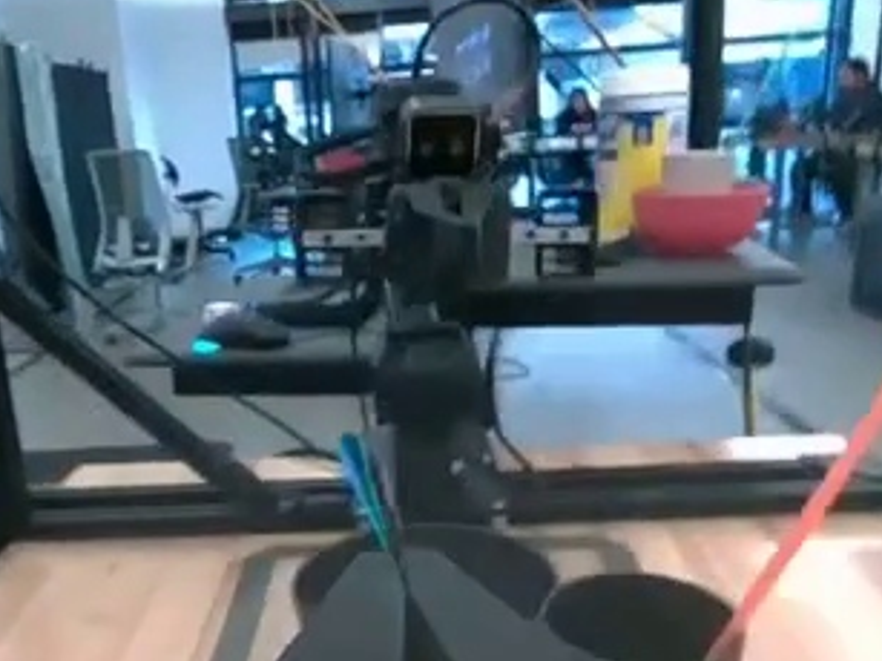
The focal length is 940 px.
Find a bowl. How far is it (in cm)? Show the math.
Pixel: (693, 225)
Edge pixels: (636, 219), (757, 219)
Size in pixels = 757 - 636 = 121 px
Real size ≈ 12.6 cm
Depth = focal length * real size / size in pixels = 940 * 12.6 / 121 = 97.9 cm
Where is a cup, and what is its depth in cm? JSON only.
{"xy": [642, 622], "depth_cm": 39.4}
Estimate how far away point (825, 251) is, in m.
5.14
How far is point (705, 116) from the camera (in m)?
1.25
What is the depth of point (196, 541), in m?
0.78
